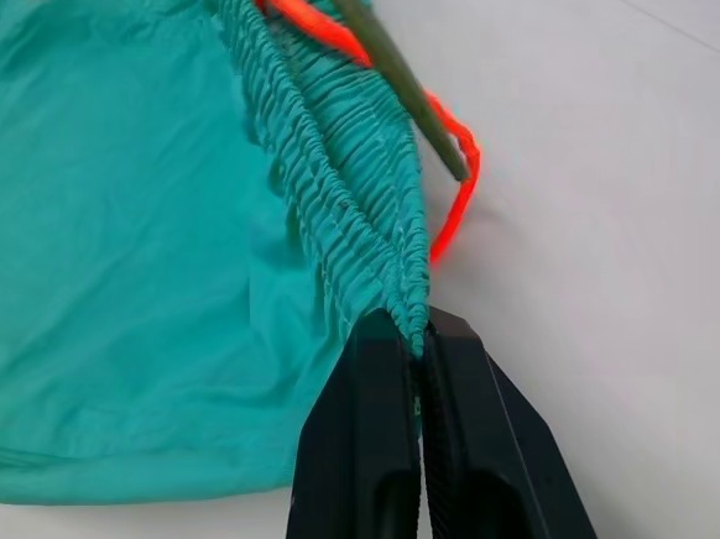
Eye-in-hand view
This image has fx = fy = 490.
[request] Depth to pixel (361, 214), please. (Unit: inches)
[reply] Approximately 4.6 inches
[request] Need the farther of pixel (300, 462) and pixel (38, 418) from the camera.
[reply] Pixel (38, 418)
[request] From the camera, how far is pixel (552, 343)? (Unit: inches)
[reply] Approximately 7.4 inches
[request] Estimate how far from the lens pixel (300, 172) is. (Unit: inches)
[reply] Approximately 5.5 inches
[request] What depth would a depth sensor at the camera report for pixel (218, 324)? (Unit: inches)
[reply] Approximately 7.0 inches
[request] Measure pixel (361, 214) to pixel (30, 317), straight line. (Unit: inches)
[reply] Approximately 6.2 inches
